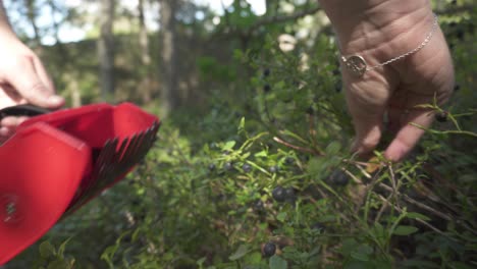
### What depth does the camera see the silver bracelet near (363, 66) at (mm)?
401 millimeters

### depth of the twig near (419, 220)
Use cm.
41.7 centimeters

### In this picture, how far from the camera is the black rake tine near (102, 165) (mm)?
451 millimeters

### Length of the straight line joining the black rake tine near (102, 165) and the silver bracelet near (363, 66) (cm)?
21.9 centimeters

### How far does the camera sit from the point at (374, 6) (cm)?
37.9 centimeters

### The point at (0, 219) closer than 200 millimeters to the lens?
nope

